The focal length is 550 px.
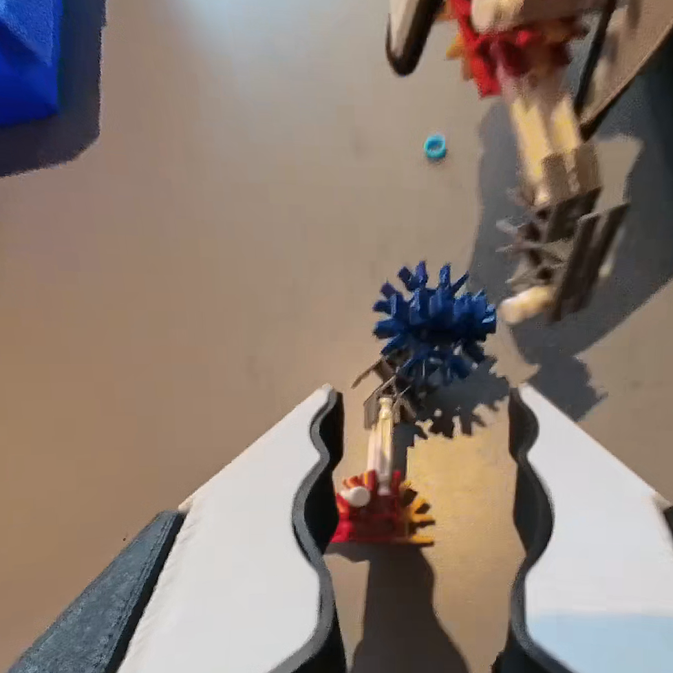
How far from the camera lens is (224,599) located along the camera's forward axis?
74mm

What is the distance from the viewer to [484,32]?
0.121m

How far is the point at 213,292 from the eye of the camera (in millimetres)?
250

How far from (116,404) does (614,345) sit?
0.642 feet

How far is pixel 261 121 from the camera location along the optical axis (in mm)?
282

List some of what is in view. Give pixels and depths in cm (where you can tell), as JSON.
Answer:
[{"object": "grey table", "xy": [173, 360], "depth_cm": 24.1}, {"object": "small cyan ring", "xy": [436, 144]}]

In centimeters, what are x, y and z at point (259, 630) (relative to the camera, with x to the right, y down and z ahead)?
(-1.0, 3.9, 6.8)

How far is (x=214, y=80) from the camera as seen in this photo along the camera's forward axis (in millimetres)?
299

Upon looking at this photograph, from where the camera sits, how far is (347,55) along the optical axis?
11.23 inches

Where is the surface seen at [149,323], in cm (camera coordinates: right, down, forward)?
(-7.3, -0.1, 25.2)

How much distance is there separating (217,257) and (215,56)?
0.106m

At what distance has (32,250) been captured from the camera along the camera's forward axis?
283 mm

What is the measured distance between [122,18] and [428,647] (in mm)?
326

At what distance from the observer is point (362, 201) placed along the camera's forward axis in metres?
0.250
